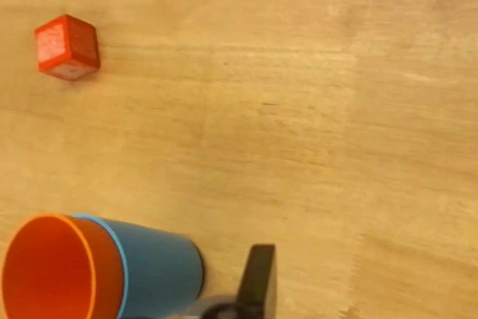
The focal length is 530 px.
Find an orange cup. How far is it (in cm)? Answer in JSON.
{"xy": [62, 279], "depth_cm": 33.1}
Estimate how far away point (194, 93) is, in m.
0.380
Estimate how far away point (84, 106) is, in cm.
42.7
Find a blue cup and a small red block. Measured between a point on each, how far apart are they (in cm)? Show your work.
Blue cup: at (161, 259), depth ≈ 32.2 cm
Small red block: at (65, 36), depth ≈ 40.0 cm
Gap in the image plane ≈ 18.7 cm
Depth gap = 40.0 − 32.2 = 7.8 cm
Distance = √(gap in the image plane² + depth gap²) = √(18.7² + 7.8²) = 20.3 cm
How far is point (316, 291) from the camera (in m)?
0.330
